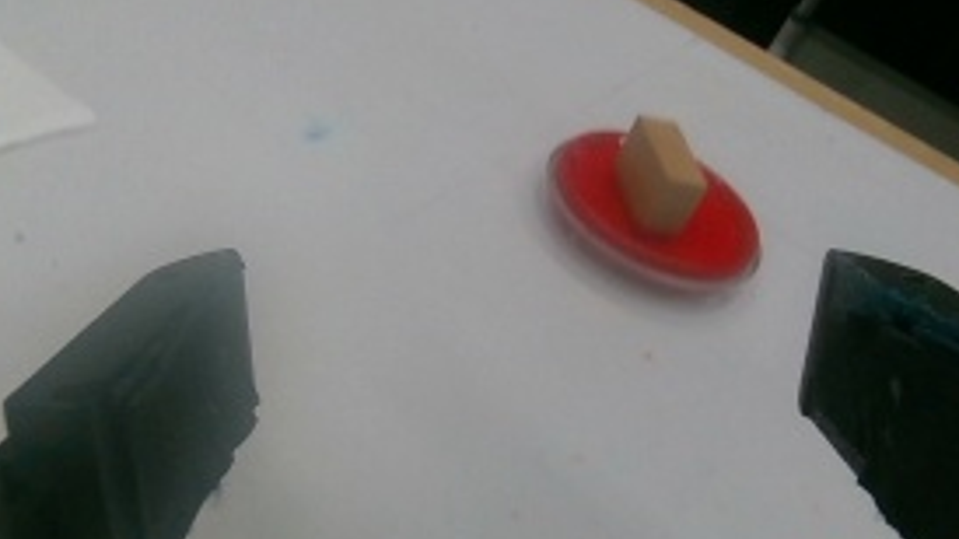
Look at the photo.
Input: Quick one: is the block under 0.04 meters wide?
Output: yes
